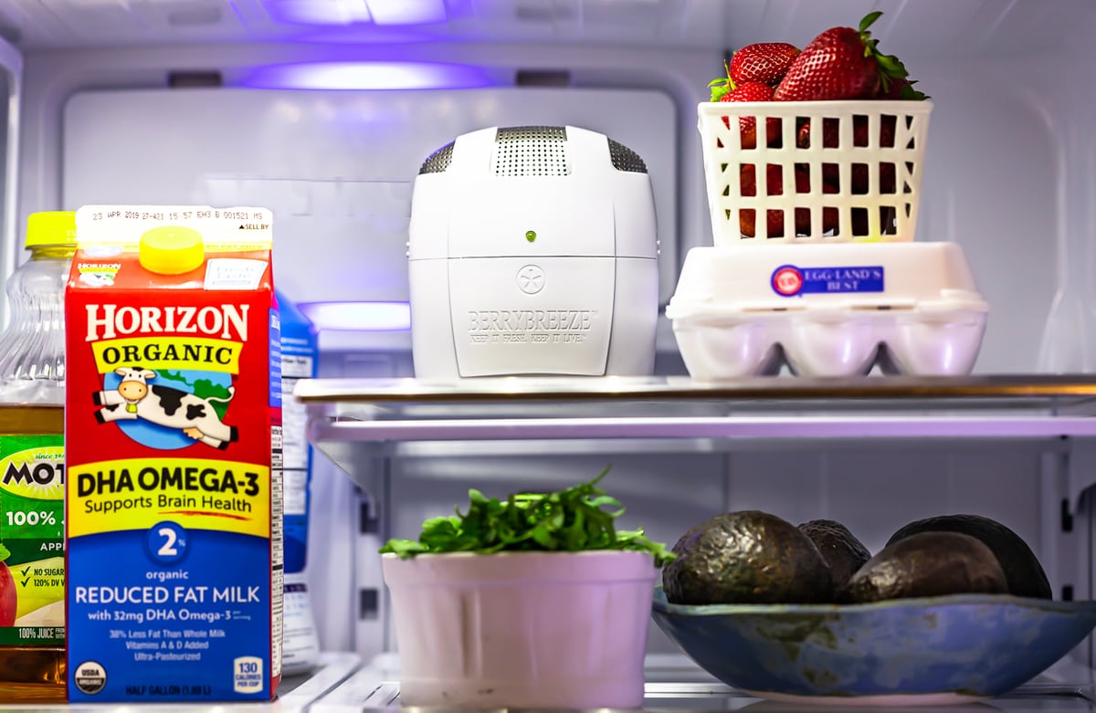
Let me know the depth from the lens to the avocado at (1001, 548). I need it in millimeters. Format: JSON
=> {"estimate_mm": 889}
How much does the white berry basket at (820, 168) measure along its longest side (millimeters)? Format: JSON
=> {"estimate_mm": 104}
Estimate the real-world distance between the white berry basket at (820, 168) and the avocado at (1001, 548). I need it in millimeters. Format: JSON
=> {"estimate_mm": 199}
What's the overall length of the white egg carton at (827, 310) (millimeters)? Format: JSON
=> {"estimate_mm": 147}
